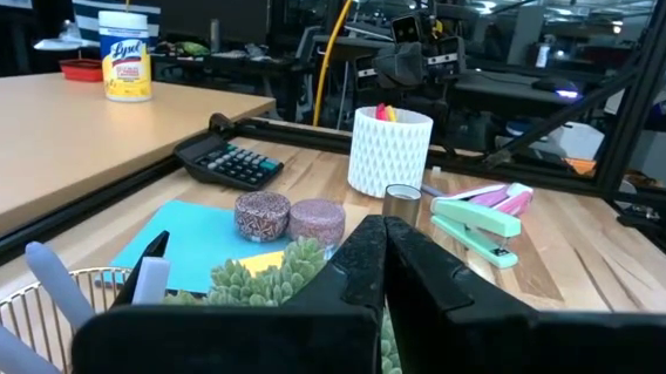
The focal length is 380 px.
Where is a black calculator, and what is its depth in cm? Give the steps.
Location: (221, 163)
Edges: (178, 144), (266, 183)
Span in the image = sqrt((266 - 178)^2 + (183 - 144)^2) = 96 px
Actual span: about 15.3 cm
Depth = focal length * actual span / span in the image = 380 * 15.3 / 96 = 60.6 cm
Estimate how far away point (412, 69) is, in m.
0.552
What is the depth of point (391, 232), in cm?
9.1
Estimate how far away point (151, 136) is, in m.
0.735
